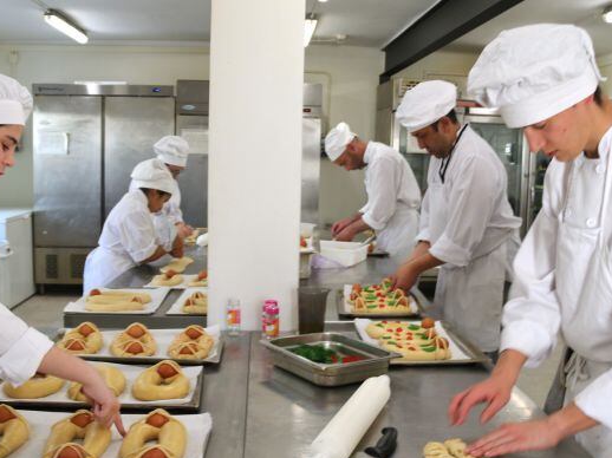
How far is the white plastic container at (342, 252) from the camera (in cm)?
404.3
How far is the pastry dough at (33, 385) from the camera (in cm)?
178.7
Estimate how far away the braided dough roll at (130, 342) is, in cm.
218.6
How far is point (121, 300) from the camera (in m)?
2.873
